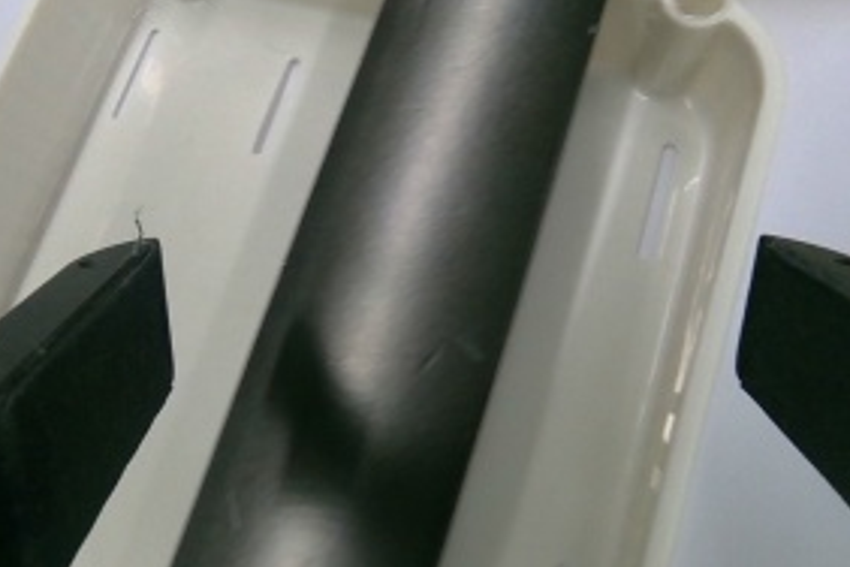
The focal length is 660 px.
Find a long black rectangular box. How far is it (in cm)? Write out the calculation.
Position in the image: (423, 260)
Endpoints: (297, 236), (510, 314)
Apparent size = sqrt((510 - 297)^2 + (314 - 236)^2) = 227 px
Actual size ≈ 4.6 cm
Distance from the camera = focal length * actual size / apparent size = 660 * 4.6 / 227 = 13.4 cm
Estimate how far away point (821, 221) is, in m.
0.17
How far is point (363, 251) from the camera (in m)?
0.13
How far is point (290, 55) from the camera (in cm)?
21.6
